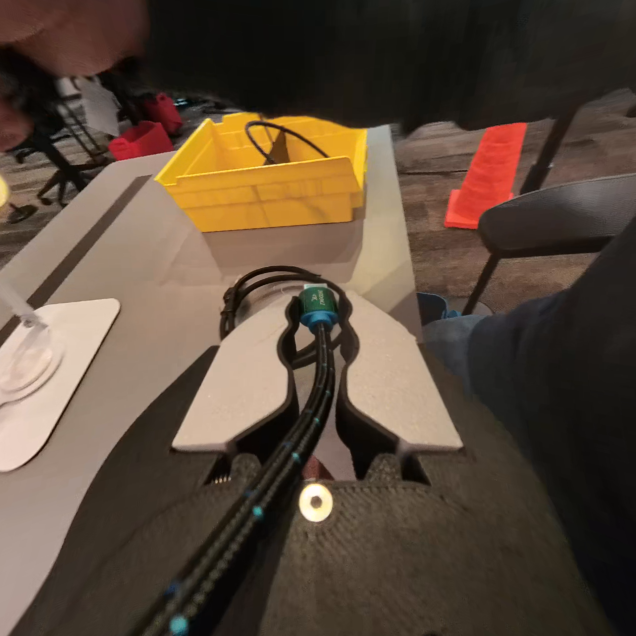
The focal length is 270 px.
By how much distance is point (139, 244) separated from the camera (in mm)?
485

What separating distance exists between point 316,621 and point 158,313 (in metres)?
0.408

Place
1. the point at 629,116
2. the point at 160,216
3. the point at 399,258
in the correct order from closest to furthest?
the point at 399,258 → the point at 160,216 → the point at 629,116

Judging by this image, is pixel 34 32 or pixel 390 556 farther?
pixel 34 32

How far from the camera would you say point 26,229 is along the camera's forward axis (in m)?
2.241

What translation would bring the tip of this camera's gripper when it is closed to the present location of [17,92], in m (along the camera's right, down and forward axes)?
(-0.132, -0.088, -0.026)

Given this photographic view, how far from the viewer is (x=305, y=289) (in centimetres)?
14.5

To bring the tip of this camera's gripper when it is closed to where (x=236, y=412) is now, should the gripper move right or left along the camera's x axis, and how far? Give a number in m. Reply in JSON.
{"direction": "left", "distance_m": 0.022}

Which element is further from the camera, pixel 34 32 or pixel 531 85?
pixel 531 85

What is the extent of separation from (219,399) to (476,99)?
10.05 inches

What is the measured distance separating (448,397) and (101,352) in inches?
16.72

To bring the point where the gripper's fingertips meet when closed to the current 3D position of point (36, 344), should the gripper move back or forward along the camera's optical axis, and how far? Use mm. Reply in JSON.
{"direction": "forward", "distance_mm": 226}

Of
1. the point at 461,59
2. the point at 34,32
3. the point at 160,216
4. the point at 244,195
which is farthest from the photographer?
the point at 160,216

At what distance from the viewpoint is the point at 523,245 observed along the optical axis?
0.250 meters

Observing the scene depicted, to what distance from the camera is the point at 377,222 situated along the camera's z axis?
1.322ft

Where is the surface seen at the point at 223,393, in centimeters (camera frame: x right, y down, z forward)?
(-2.7, 2.1, 7.5)

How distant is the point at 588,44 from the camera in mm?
160

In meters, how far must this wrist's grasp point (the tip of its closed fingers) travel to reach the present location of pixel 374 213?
0.326

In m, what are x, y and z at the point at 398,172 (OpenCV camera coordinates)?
(0.522, -0.943, 1.729)

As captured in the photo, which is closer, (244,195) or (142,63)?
(142,63)

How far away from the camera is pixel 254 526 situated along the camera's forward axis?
0.046m

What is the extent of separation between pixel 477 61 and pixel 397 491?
249 mm

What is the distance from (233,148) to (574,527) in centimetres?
67.9

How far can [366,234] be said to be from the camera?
0.392 metres

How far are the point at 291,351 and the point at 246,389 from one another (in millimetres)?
30

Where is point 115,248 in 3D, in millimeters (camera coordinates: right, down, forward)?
(-374, -128, 492)

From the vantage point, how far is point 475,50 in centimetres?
16.8
